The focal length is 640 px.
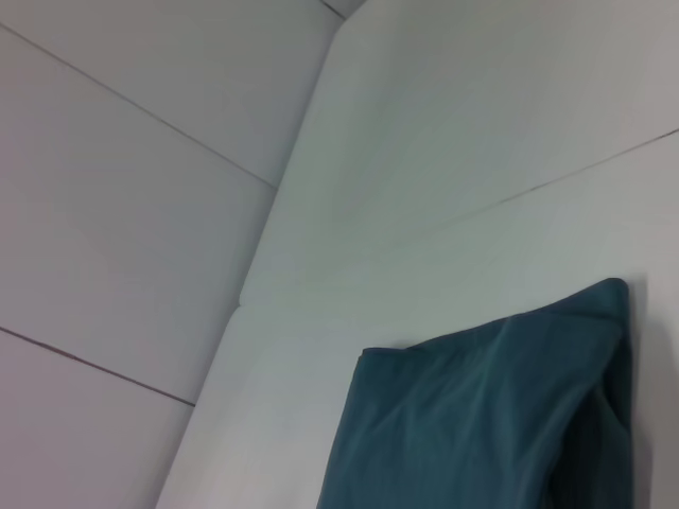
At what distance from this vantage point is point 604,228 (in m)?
0.426

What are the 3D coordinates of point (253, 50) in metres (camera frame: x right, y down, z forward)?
(-0.157, -0.353, 1.100)

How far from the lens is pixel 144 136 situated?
97.4cm

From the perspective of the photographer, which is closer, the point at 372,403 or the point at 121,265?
the point at 372,403

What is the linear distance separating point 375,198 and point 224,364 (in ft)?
1.119

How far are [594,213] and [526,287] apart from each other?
6.8 centimetres

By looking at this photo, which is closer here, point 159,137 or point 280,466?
point 280,466

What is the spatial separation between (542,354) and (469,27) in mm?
493

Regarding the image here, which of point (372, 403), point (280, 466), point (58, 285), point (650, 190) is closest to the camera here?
point (650, 190)

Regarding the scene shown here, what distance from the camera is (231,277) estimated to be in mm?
1009

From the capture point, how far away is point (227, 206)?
1.026 m

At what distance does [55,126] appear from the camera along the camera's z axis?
0.907m

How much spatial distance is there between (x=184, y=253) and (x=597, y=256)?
0.689 metres

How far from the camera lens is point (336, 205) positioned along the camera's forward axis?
2.714ft

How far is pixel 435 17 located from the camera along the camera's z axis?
0.843 meters

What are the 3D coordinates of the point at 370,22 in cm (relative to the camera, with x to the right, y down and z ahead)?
(4.2, -38.7, 106.7)

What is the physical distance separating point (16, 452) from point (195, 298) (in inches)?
12.03

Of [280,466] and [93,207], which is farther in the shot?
[93,207]

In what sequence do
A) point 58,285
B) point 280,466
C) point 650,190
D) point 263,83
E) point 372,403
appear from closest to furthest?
point 650,190, point 372,403, point 280,466, point 58,285, point 263,83

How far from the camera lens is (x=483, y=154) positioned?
1.937 feet

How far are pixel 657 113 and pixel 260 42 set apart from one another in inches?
31.90

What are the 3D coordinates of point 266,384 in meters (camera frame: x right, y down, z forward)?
(-0.093, 0.150, 0.757)

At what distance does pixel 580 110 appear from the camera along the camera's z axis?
0.503m
